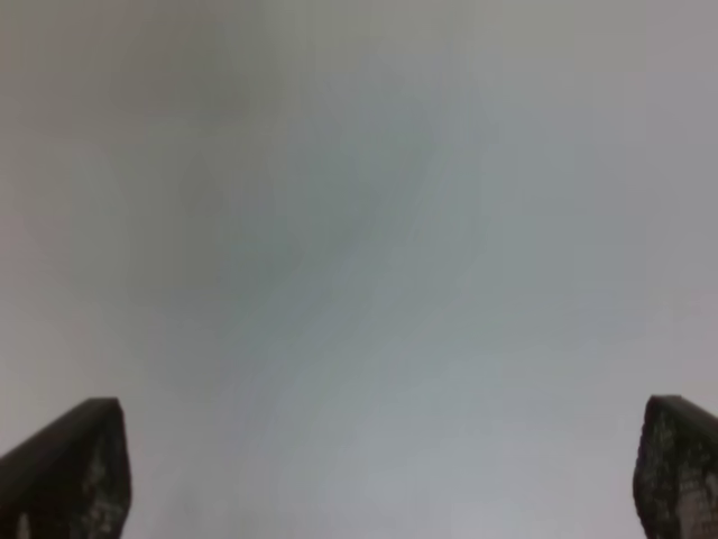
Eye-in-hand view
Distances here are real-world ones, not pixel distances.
distance from pixel (394, 239) to pixel (235, 53) is roughly 4 inches
The real-world distance between pixel (38, 387) and pixel (155, 447) is approximately 2 inches.
Pixel (30, 377) sits 12 inches from the camera.
Judging by eye, pixel (38, 387) is 12 inches from the camera.
In this image, the depth of pixel (463, 75) is roughly 13 inches.
From the lens, pixel (235, 53) is about 12 inches away.
